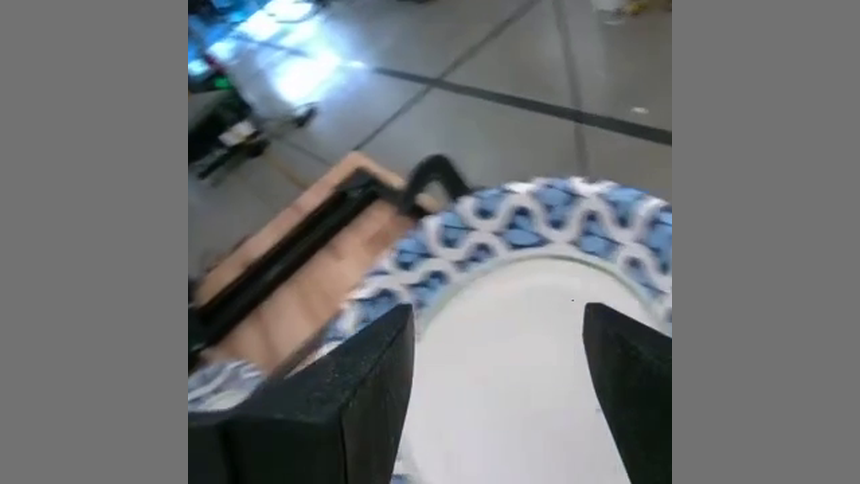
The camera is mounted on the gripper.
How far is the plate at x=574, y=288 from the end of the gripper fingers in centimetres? 11.3 cm.
